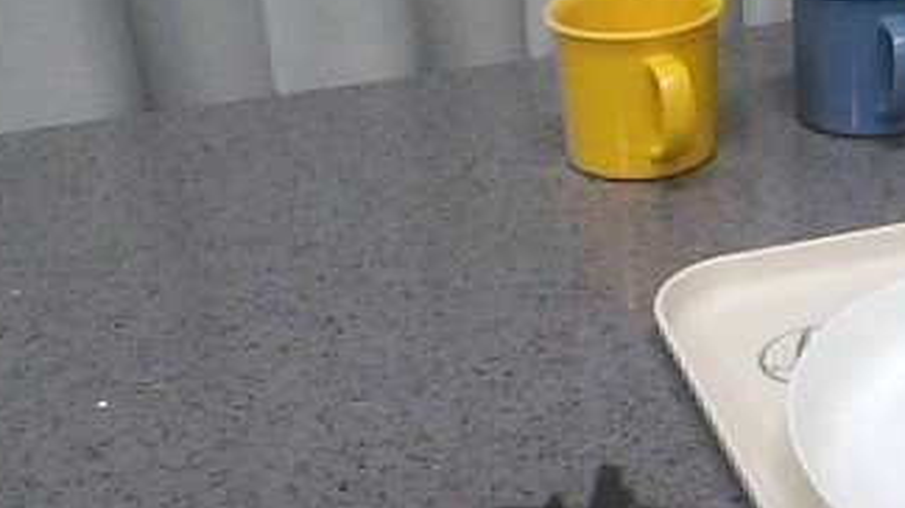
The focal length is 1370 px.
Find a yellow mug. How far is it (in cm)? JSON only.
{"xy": [635, 65], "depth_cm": 56.8}
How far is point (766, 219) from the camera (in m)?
0.557
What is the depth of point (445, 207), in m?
0.589
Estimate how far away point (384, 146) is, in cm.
65.9
